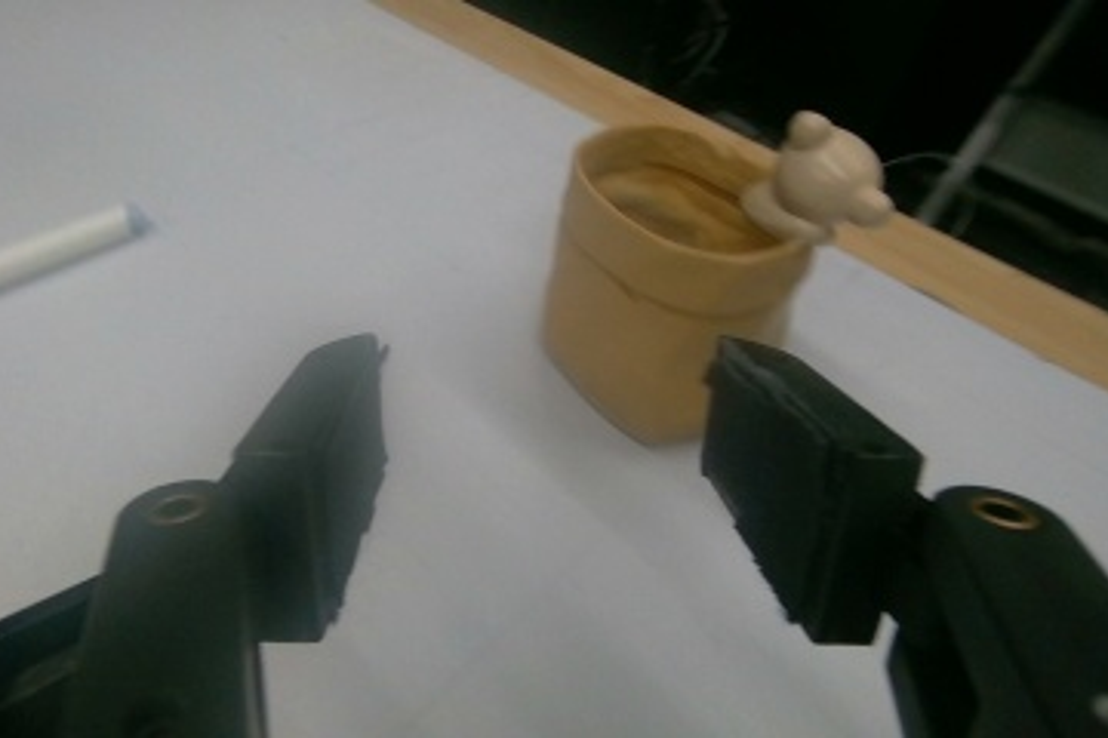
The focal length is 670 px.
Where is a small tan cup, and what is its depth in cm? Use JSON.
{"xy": [675, 278], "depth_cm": 18.1}
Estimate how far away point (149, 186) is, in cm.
29.8
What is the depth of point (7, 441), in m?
0.204
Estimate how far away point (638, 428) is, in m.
0.222
